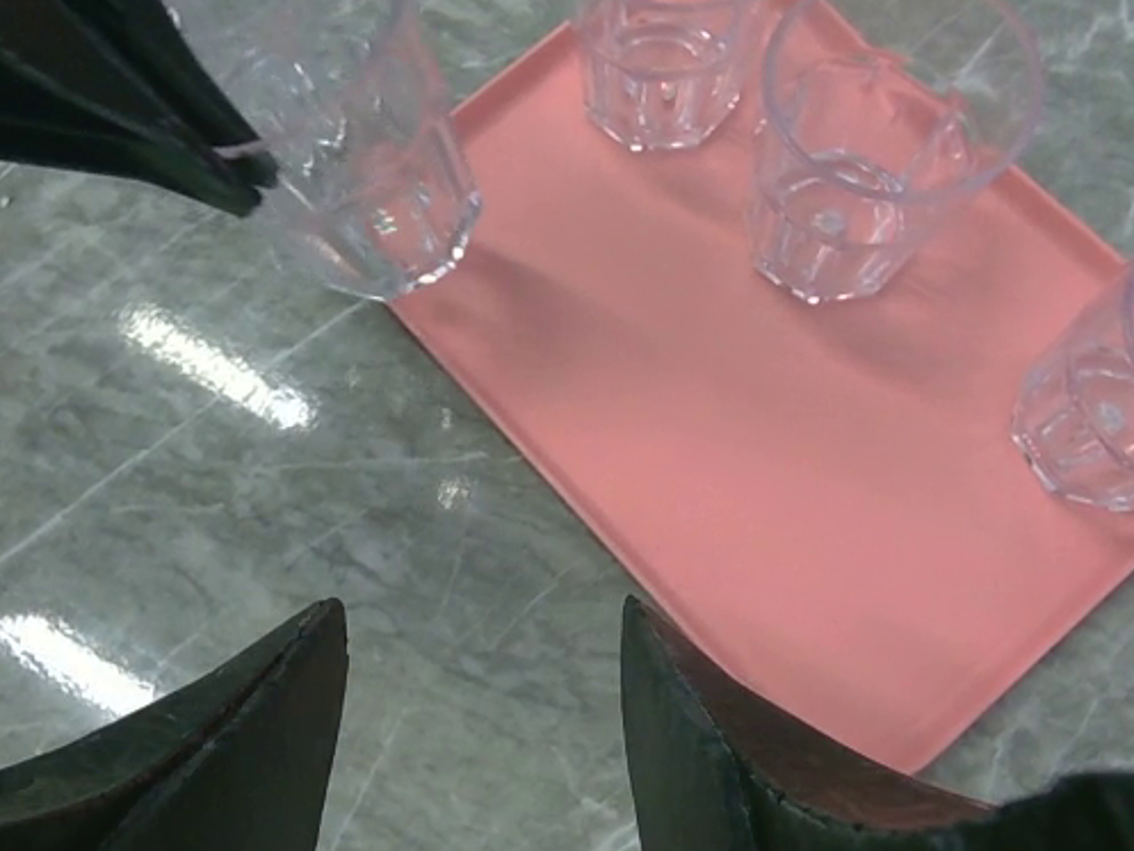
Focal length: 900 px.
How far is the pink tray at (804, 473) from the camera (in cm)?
35.5
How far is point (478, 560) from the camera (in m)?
0.343
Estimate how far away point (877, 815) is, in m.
0.064
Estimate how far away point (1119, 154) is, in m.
0.361
